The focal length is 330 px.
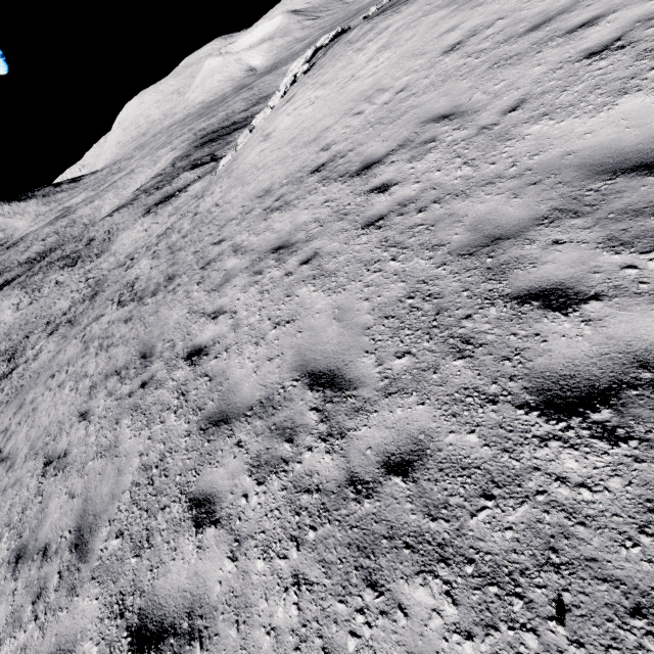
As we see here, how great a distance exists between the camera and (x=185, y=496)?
12.7 feet

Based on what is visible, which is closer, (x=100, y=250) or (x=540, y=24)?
(x=540, y=24)

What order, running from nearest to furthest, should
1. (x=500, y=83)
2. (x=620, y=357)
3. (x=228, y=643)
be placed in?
(x=620, y=357), (x=228, y=643), (x=500, y=83)

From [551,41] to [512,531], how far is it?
7.84 metres

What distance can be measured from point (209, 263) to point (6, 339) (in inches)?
1303

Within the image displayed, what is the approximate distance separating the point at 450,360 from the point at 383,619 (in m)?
2.03

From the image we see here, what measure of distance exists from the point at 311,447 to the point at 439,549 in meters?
1.48

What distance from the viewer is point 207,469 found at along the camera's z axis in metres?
3.96

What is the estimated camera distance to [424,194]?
530 cm

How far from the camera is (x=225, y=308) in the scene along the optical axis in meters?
6.77

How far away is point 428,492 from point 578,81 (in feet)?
20.0

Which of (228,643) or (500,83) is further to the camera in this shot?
(500,83)

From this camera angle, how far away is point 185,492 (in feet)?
12.9

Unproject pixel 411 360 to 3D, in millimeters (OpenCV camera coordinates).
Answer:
(859, 338, 3330)

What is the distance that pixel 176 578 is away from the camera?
320 cm

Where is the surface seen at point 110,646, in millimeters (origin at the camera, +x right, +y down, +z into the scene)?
(-2062, 3046, 3119)

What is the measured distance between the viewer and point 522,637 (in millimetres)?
1763

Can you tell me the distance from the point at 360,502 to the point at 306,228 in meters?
5.57

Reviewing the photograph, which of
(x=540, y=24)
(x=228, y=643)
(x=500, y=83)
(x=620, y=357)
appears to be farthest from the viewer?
(x=540, y=24)

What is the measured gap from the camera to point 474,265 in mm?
3725

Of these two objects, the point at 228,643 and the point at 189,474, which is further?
the point at 189,474

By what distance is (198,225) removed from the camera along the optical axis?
1380 cm

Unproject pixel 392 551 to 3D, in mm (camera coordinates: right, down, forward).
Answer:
(472, 1606, 2342)
